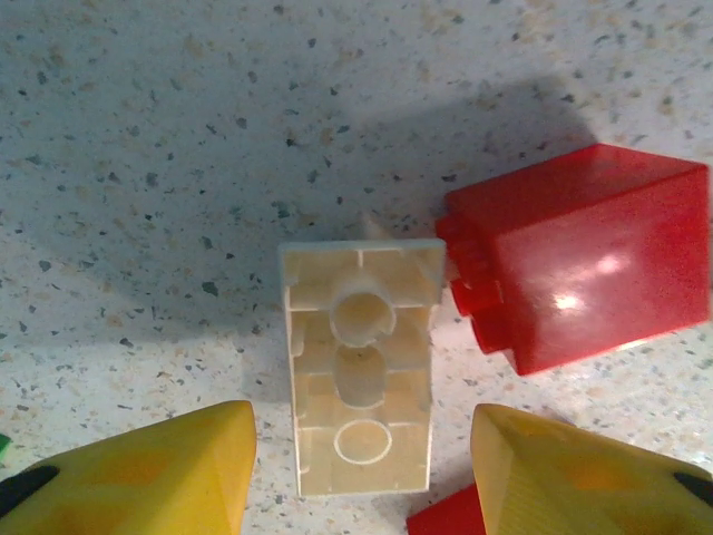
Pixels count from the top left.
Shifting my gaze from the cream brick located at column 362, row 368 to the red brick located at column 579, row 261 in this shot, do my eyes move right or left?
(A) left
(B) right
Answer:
(B)
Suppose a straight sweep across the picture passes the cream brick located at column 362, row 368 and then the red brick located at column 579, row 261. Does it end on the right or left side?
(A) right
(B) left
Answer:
(A)
